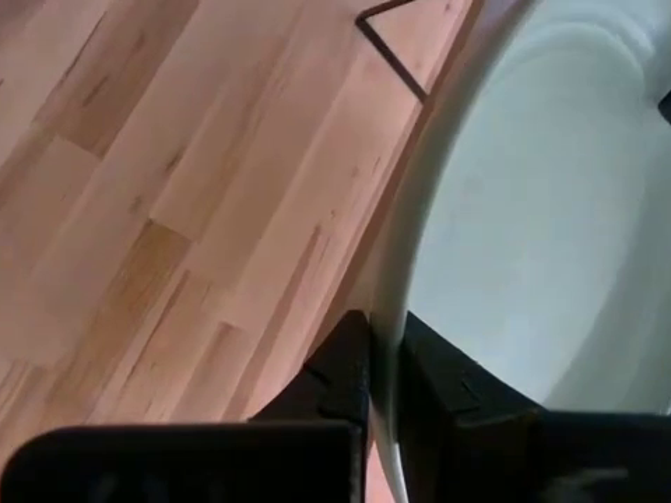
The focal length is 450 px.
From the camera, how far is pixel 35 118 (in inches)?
10.76

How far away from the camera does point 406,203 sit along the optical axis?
0.09 m

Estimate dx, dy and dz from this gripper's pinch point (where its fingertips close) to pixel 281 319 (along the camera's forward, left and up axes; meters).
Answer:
(0.298, 0.058, -0.042)

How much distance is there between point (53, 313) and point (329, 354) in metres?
0.28

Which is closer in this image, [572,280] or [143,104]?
[572,280]

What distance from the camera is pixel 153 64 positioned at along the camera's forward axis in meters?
0.31

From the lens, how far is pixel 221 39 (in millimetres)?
340

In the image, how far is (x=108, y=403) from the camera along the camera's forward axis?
12.64 inches

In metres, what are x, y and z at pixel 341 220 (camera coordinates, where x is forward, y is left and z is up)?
(0.436, -0.006, 0.030)

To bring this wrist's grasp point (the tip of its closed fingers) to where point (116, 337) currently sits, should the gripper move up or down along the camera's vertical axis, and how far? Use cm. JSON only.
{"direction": "down", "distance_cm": 4.2}

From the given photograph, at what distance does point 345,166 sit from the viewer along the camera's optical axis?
43.1cm

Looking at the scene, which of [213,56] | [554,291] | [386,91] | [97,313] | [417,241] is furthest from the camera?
[386,91]

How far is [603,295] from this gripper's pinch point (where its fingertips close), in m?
0.14

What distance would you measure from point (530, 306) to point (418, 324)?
92 millimetres

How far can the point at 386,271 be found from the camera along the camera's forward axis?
0.292ft

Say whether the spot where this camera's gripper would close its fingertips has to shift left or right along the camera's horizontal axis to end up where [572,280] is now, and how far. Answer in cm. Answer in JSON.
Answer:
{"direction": "right", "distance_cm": 8.4}

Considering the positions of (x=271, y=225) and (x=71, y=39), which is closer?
(x=71, y=39)

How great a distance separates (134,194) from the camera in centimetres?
31.5

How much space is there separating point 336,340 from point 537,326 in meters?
0.12

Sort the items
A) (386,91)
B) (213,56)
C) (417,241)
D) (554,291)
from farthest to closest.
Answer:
1. (386,91)
2. (213,56)
3. (554,291)
4. (417,241)

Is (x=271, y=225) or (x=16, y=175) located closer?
(x=16, y=175)

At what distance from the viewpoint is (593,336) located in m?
0.20

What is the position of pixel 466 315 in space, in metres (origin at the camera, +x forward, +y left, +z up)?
(0.142, -0.041, -0.020)

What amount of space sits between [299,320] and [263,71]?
0.22m

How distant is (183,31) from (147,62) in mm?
37

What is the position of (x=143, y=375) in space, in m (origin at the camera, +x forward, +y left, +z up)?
(0.335, 0.143, -0.092)

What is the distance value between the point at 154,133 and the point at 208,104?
0.05 m
